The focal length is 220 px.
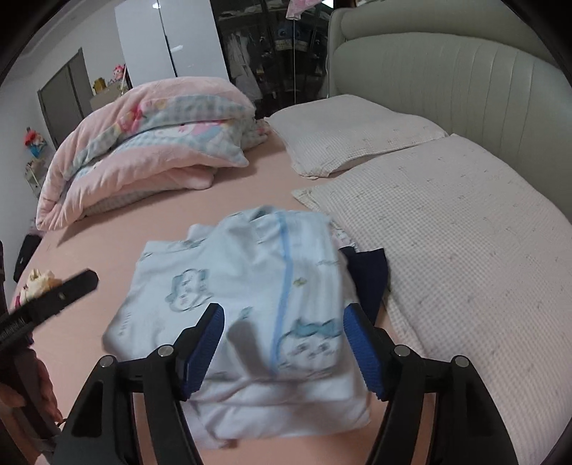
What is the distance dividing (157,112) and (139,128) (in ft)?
0.234

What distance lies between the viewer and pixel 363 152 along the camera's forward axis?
1.184 feet

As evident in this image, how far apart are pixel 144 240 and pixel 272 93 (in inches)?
61.59

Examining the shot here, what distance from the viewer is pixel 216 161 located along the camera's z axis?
0.453m

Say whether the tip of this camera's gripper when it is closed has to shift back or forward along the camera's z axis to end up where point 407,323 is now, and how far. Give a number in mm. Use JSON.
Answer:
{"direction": "forward", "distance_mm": 66}

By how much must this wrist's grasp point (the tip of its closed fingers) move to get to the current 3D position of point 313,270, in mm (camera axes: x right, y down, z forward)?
(16, -20, 4)

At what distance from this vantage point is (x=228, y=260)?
14.8 centimetres

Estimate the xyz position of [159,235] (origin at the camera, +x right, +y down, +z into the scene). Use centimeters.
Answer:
(-26.3, -1.8, 40.4)

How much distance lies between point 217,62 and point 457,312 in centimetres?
183.8

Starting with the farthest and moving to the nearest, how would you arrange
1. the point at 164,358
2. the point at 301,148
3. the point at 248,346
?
the point at 301,148, the point at 248,346, the point at 164,358

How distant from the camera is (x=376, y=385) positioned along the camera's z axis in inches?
2.47

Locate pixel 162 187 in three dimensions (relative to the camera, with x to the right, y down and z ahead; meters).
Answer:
(-0.324, -0.148, 0.497)

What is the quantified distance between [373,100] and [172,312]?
0.871m

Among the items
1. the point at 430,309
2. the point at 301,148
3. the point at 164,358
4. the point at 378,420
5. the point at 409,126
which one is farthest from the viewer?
the point at 301,148

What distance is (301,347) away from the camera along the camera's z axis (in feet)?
0.352

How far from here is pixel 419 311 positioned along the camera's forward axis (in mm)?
185

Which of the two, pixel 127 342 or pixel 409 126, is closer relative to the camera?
pixel 127 342

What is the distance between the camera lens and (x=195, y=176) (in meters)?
0.482

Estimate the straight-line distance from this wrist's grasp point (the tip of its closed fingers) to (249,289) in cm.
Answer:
2.5

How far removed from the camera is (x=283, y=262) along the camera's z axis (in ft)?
0.458

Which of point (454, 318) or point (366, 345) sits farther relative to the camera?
point (454, 318)

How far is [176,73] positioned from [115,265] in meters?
1.567

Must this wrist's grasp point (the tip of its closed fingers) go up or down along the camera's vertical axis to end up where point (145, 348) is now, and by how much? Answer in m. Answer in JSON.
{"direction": "down", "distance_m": 0.036}

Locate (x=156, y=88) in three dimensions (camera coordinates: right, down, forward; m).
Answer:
(-0.317, -0.382, 0.366)

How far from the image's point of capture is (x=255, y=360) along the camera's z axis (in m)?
0.109

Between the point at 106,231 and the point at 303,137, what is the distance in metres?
0.632

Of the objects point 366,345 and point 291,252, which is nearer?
point 366,345
